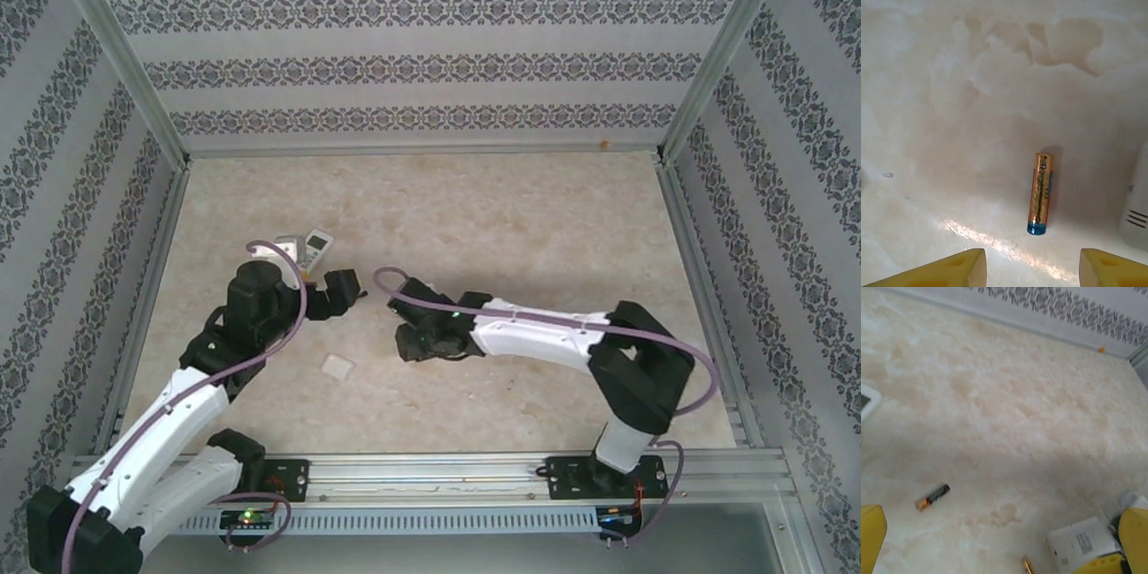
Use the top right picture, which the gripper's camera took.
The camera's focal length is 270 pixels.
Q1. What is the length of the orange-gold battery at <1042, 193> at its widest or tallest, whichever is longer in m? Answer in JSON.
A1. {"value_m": 0.043}

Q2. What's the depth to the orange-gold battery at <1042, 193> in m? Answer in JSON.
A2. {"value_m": 0.138}

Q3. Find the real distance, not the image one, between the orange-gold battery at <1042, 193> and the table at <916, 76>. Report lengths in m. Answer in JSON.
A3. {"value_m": 0.100}

